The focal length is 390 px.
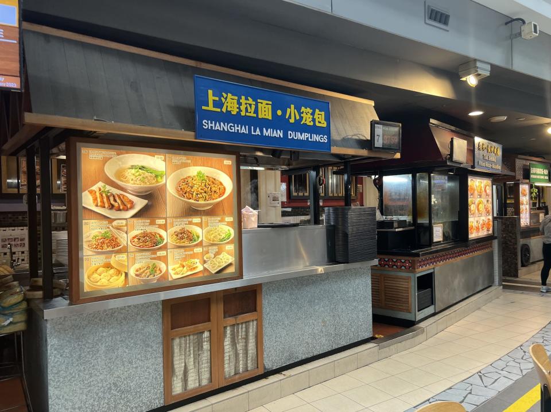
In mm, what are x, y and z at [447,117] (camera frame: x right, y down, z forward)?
(3086, -1586, 7051)

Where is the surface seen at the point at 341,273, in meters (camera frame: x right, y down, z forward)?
(0.79, 0.81, 4.71)

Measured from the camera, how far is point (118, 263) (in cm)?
303

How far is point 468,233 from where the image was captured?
7289 millimetres

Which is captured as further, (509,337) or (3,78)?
(509,337)

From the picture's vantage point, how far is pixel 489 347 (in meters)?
5.26

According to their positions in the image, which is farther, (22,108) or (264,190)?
(264,190)

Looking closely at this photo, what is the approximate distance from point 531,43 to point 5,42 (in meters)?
6.31

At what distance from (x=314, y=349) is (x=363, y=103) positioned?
10.0 ft

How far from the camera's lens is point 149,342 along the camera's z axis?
128 inches

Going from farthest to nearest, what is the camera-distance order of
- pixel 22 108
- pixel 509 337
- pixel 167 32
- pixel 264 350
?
1. pixel 509 337
2. pixel 264 350
3. pixel 167 32
4. pixel 22 108

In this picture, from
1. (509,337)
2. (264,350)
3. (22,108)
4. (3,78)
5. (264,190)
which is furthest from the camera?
(264,190)

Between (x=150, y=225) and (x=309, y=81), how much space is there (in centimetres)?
261

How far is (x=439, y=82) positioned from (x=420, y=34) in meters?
1.23

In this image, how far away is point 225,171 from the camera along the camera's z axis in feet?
12.1

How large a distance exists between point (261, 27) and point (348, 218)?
2.26 m

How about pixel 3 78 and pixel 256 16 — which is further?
pixel 256 16

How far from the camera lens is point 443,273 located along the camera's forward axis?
21.2 feet

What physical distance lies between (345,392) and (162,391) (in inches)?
72.6

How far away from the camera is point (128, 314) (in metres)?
3.16

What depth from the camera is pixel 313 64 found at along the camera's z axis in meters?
4.19

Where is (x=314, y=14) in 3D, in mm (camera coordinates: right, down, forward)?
(363, -1794, 3693)

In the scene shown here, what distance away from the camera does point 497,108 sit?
20.6 ft
